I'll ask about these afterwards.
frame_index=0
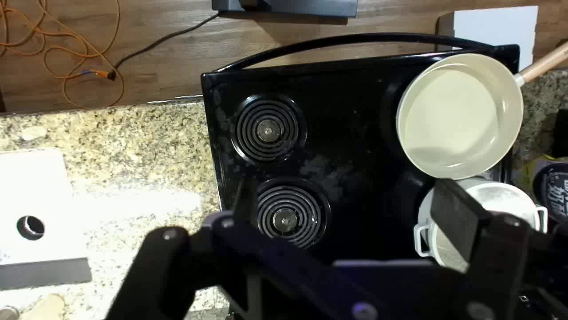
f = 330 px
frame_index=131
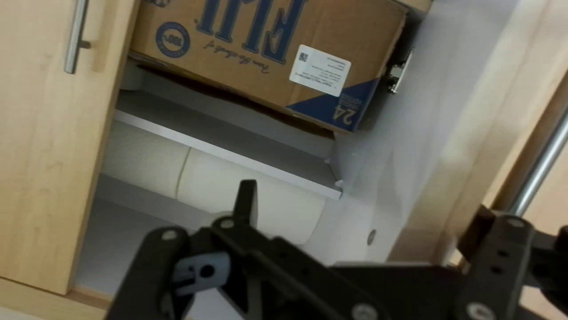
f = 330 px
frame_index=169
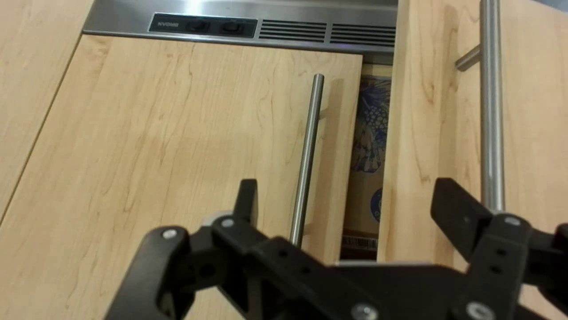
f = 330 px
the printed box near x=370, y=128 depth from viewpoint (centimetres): 38.3
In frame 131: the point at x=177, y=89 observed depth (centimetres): 71.8
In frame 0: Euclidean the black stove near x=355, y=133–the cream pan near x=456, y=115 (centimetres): 24.5
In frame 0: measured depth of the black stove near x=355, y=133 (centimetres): 80.3
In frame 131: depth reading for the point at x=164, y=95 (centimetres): 71.8
